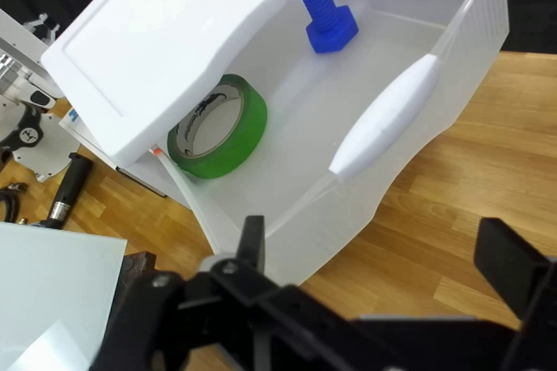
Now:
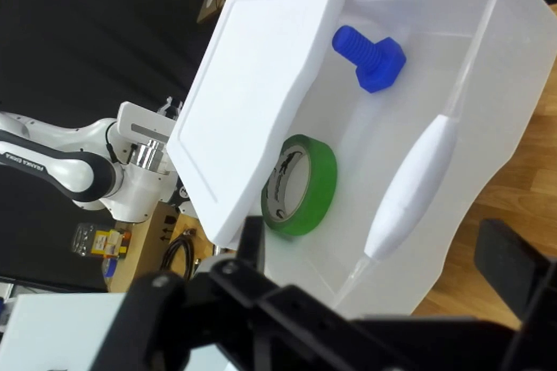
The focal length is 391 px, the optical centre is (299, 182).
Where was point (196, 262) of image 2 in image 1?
[21, 221]
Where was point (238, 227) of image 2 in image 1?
[148, 148]
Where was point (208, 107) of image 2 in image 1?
[120, 23]
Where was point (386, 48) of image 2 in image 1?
[343, 14]
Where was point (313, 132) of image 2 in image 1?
[248, 77]
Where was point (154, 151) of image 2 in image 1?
[6, 69]
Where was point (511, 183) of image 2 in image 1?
[395, 183]
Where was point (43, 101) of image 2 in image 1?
out of view
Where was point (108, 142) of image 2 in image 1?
out of view
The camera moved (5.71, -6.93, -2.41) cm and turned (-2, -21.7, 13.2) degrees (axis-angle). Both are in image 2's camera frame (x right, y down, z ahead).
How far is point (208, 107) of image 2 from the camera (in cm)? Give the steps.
Same point in image 1: (120, 23)
Lens distortion: small
Corrected for the turn = (120, 23) rotated by (2, 21.7, -13.2) degrees = (248, 50)
Disparity in y = 50 − 107 = -57 px
Pixels from centre = 50 − 182 = -132 px
Depth = (focal length × move down − pixels from centre × move ahead) ÷ disparity = (391 × (-6.93) − (-132) × (-2.41)) ÷ (-57) = (-2709.63 − 318.12) ÷ (-57) = -3027.75 ÷ (-57) = 53.1 cm
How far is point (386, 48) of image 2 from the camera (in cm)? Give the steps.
Same point in image 1: (343, 14)
Lens distortion: small
Corrected for the turn = (343, 14) rotated by (2, 21.7, -13.2) degrees = (459, -46)
Disparity in y = -46 − 48 = -94 px
Pixels from centre = -46 − 182 = -228 px
Depth = (focal length × move down − pixels from centre × move ahead) ÷ disparity = (391 × (-6.93) − (-228) × (-2.41)) ÷ (-94) = (-2709.63 − 549.48) ÷ (-94) = -3259.11 ÷ (-94) = 34.7 cm
